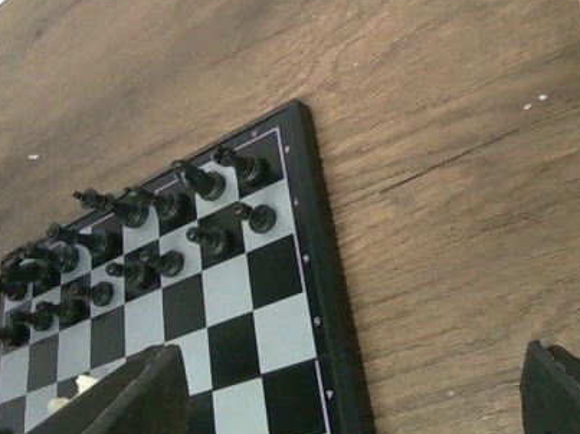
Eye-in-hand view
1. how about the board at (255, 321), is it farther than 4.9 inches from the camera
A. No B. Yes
B
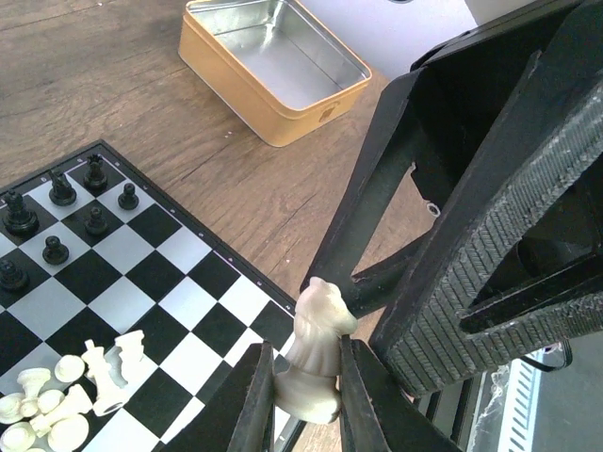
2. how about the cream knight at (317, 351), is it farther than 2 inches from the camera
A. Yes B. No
A
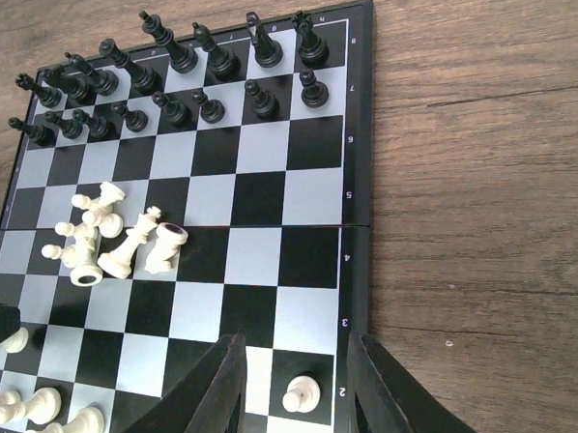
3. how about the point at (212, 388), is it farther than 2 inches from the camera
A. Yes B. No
A
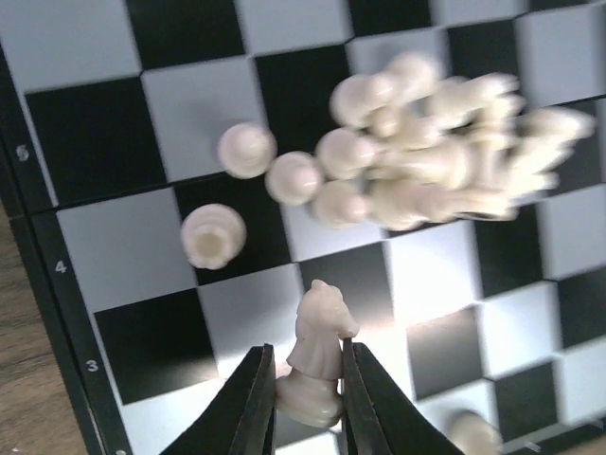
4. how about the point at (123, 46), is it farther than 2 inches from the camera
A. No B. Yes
B
